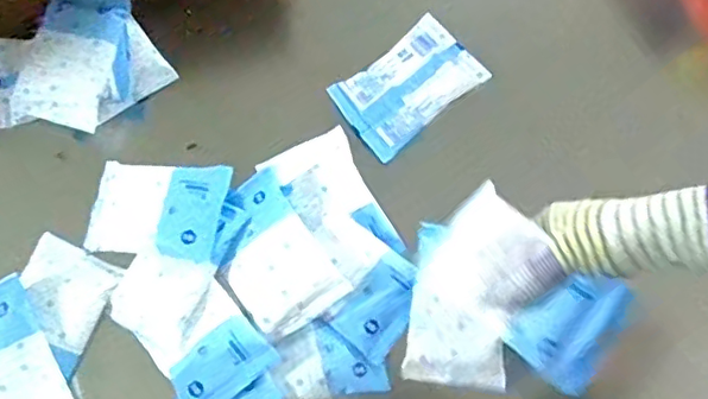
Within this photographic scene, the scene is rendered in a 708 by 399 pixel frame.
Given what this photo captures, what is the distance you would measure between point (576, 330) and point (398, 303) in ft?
0.514

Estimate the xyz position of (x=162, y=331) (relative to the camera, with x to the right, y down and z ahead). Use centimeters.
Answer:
(-16.1, 11.1, 55.6)

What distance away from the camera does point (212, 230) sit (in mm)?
563

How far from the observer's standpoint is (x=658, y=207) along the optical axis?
0.418 metres

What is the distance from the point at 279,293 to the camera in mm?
544

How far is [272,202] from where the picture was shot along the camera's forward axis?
1.881 feet

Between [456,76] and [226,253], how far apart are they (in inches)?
10.71

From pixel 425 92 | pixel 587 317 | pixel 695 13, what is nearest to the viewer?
pixel 587 317

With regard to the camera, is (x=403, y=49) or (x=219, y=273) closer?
(x=219, y=273)

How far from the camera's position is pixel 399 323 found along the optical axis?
1.835ft

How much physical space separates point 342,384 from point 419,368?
6.6cm

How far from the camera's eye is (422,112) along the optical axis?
24.47 inches

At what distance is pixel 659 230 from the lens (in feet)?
1.378

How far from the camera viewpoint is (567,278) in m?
0.447

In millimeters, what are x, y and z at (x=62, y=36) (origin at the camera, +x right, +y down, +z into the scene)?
(-271, -152, 614)

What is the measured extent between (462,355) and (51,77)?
17.46 inches

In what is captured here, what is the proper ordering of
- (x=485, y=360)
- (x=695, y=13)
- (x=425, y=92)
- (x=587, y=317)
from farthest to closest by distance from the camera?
(x=695, y=13), (x=425, y=92), (x=485, y=360), (x=587, y=317)

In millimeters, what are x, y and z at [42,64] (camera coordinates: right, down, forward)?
(-287, -124, 607)

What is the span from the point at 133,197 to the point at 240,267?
0.123 metres

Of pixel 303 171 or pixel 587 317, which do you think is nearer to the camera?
pixel 587 317

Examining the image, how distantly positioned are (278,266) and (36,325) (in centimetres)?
21.3

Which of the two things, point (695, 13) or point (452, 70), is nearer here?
point (452, 70)

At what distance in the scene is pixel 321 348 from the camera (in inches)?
21.56
